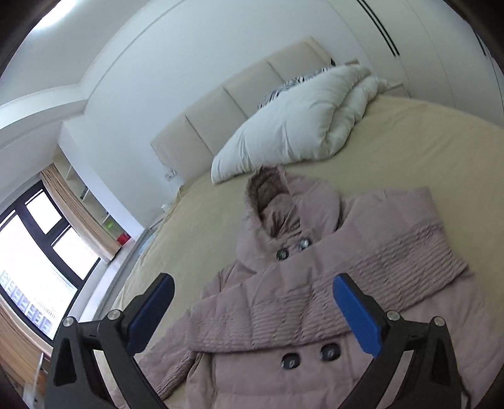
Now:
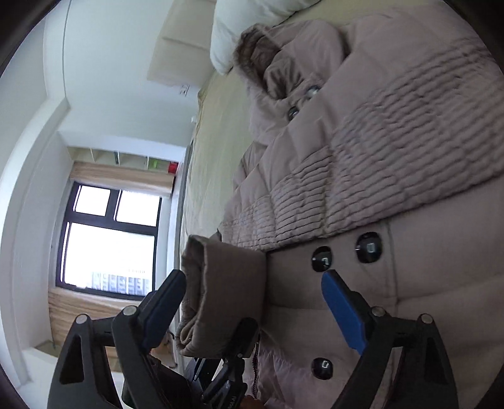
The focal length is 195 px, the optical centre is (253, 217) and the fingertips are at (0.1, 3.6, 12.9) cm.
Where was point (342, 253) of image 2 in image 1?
[309, 355]
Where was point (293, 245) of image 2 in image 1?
[267, 348]
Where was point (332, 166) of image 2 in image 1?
[311, 298]
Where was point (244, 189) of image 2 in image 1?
[222, 300]
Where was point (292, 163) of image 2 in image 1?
[278, 291]
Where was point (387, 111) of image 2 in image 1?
[360, 270]
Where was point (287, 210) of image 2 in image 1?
[267, 324]
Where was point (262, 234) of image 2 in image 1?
[236, 337]
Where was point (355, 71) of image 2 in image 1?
[344, 240]
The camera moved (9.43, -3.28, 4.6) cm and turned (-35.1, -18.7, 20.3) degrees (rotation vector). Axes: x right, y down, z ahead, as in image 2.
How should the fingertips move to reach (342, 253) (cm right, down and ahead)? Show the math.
Match in image 1: (309, 355)
Lens distortion: too large to triangulate
Estimated depth ≈ 15.6 cm
Right of the camera ≈ 7.8 cm
Down from the camera ≈ 3.1 cm
Offset = (right, down, depth) - fingertips = (7.8, 3.1, 15.6) - (0.1, 3.6, 12.9) = (7.7, -0.5, 2.7) cm
Would the fingertips close on that exact spot? no
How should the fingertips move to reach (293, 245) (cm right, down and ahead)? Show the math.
Match in image 1: (267, 348)
Lens distortion: too large to triangulate
Estimated depth ≈ 21.8 cm
Right of the camera = (x - centre x) * depth / focal length = (293 - 253) * 21.8 / 195 = 4.5 cm
Down from the camera = (y - centre y) * depth / focal length = (245 - 217) * 21.8 / 195 = 3.1 cm
Offset = (right, down, depth) - fingertips = (4.5, 3.1, 21.8) - (0.1, 3.6, 12.9) = (4.4, -0.5, 8.9) cm
Would the fingertips close on that exact spot? no
